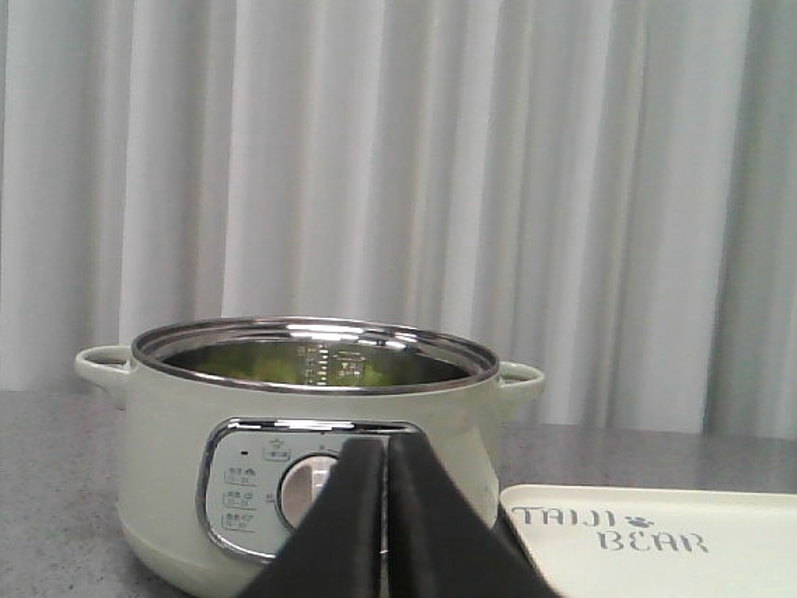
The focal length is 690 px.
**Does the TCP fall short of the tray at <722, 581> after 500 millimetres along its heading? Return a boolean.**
false

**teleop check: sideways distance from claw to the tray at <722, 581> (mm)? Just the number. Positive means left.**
-223

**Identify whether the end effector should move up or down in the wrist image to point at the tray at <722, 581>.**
down

